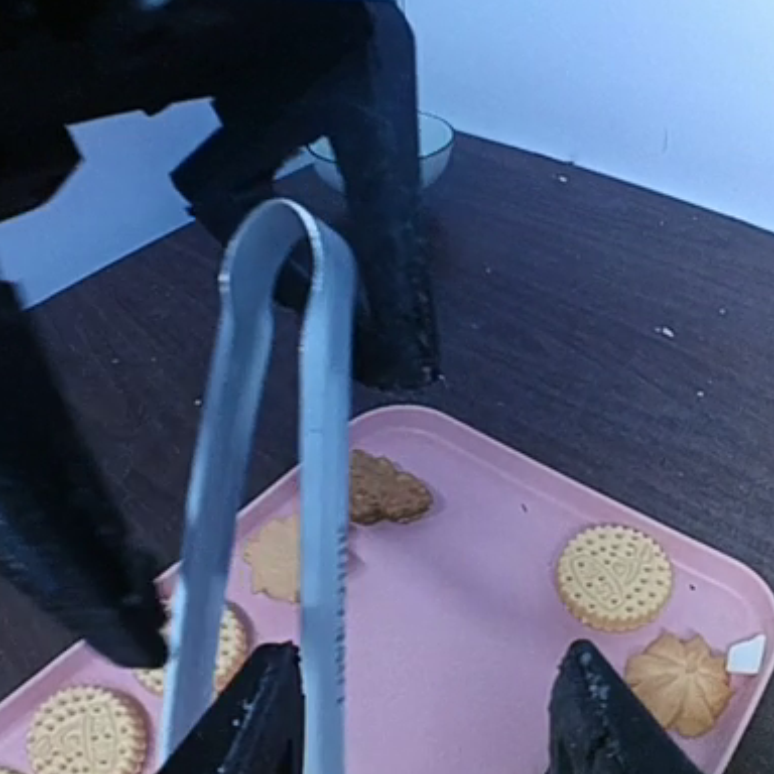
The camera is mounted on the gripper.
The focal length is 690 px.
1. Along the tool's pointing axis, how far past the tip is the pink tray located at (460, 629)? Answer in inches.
about 4.5 inches
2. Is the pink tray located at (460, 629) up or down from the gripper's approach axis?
down
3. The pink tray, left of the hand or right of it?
right
